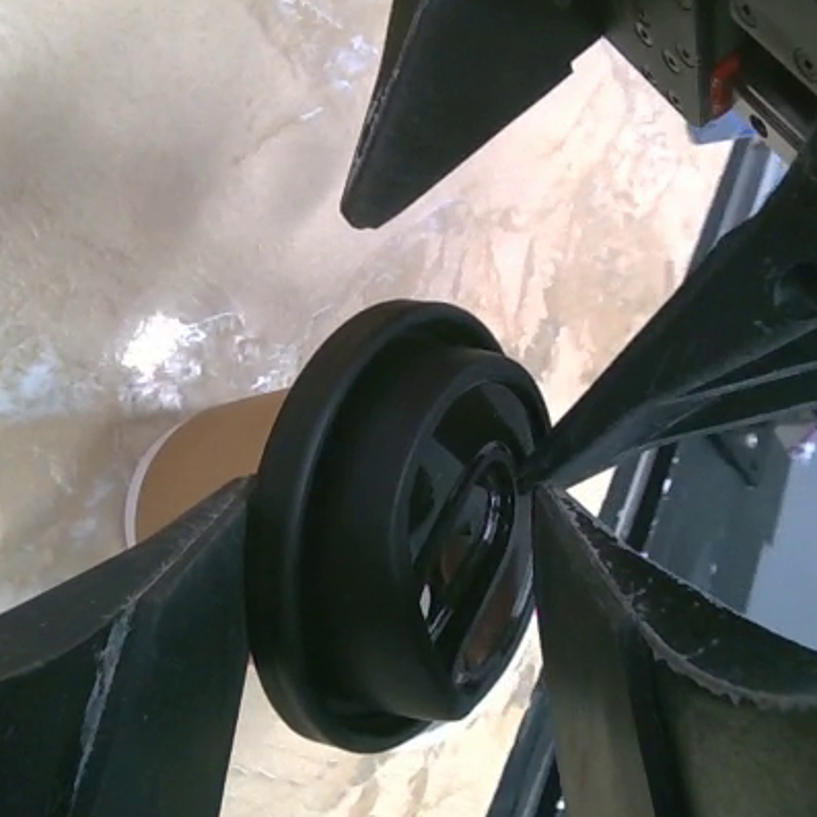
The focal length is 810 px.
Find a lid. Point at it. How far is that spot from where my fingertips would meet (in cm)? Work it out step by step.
Where the fingertips would meet: pixel (397, 499), depth: about 14.8 cm
Lid: pixel (387, 577), depth: about 12.8 cm
Forward = object depth - fingertip depth = 12.8 - 14.8 = -2.0 cm
Right of the fingertips: about 0.0 cm
Down from the fingertips: about 0.9 cm
Straight-line distance = sqrt(forward^2 + right^2 + down^2) = sqrt((-2.0)^2 + 0.0^2 + 0.9^2) = 2.2 cm
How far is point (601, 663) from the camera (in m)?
0.086
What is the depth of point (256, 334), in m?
0.257
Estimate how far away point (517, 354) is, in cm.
35.0
